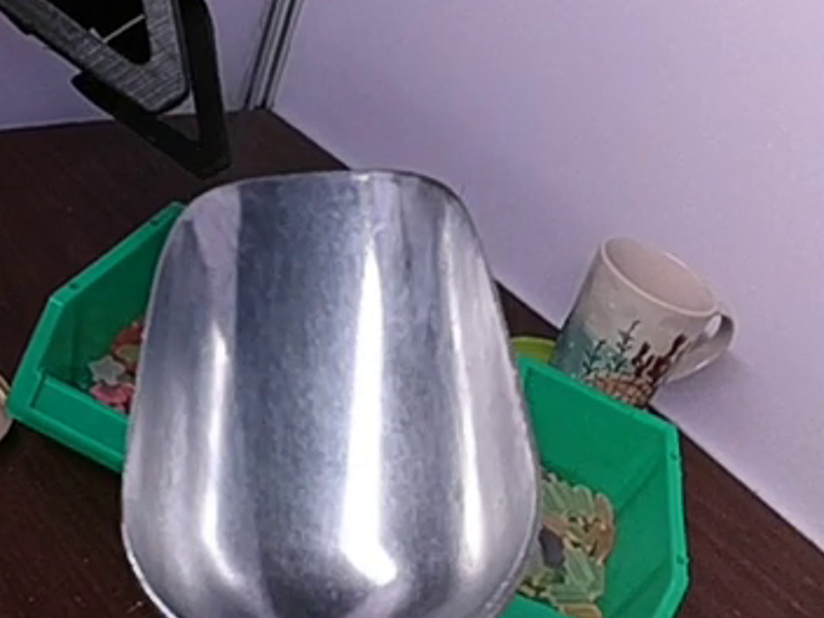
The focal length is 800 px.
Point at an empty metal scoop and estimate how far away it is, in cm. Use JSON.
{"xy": [333, 420], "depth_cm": 12.8}
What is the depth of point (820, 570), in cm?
51.3
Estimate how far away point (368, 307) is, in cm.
14.0
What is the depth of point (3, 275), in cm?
52.8
